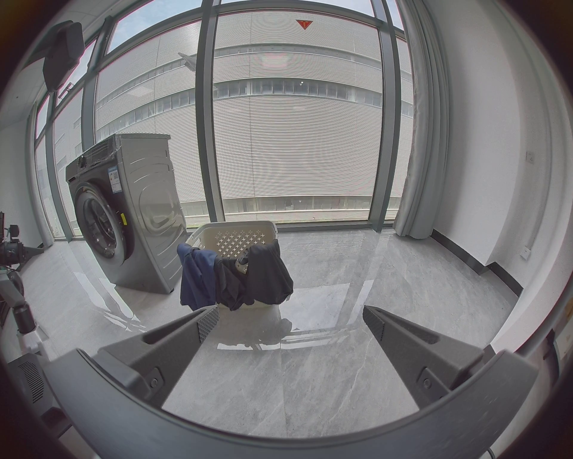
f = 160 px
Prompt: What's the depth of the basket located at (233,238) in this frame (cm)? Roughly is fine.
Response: 77

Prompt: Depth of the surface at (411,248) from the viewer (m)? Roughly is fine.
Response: 1.11

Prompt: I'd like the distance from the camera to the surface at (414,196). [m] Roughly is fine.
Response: 1.07

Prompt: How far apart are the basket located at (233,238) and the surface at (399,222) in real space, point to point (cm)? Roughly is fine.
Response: 139

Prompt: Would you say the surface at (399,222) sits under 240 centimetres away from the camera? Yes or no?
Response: yes

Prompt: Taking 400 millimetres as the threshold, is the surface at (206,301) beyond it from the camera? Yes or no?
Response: yes

